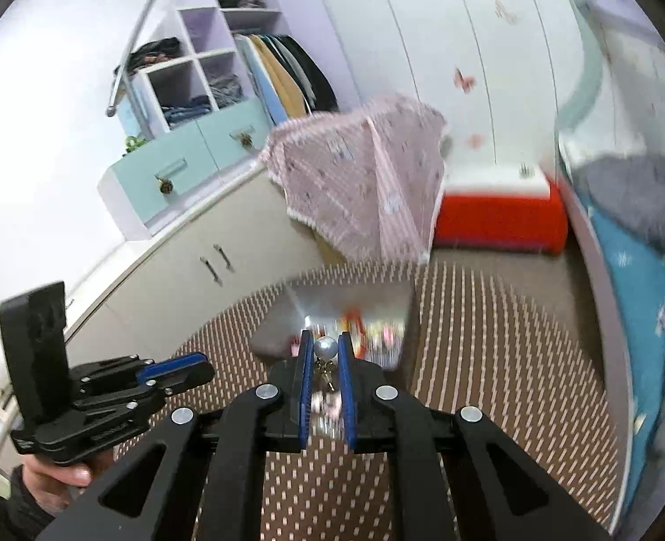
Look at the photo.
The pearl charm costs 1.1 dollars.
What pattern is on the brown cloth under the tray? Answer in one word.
Dotted
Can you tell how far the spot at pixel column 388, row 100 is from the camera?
116.2 centimetres from the camera.
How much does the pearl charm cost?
The pearl charm costs 1.1 dollars.
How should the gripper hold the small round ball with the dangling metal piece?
Gently, so it doesn't slip out
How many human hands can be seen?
One hand
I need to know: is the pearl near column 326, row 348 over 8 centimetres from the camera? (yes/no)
Yes
